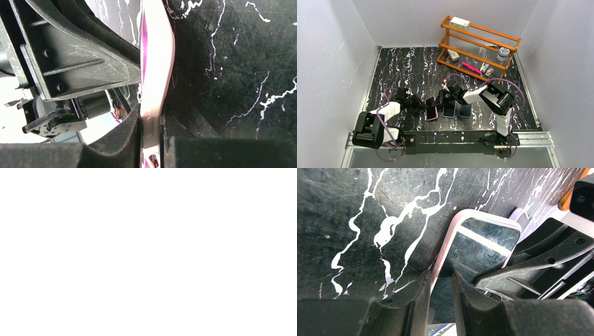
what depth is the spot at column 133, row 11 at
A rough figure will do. 19 cm.
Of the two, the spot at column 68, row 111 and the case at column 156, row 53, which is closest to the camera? The case at column 156, row 53.
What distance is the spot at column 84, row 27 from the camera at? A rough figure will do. 20 cm.
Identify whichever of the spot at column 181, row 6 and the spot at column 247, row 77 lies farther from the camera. The spot at column 181, row 6.
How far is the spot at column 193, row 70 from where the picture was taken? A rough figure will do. 14 cm.
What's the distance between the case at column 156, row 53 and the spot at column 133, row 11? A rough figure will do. 12 cm.
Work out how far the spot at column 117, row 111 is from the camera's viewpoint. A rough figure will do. 41 cm.
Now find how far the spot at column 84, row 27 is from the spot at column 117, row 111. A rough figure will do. 24 cm.
